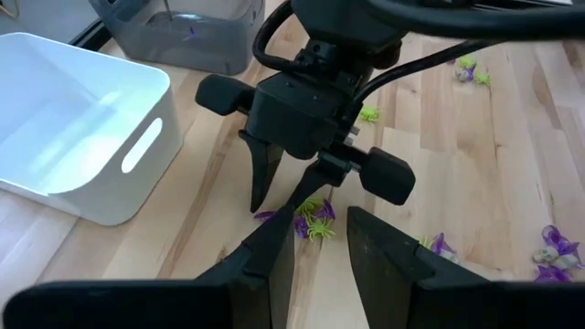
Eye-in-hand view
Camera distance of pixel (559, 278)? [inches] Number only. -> 10.3
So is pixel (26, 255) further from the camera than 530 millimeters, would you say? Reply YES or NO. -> NO
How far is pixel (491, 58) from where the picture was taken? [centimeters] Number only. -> 44.0
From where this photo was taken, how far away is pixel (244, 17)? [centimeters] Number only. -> 34.0
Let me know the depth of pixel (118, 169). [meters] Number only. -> 0.232
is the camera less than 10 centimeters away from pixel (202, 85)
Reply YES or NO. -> NO
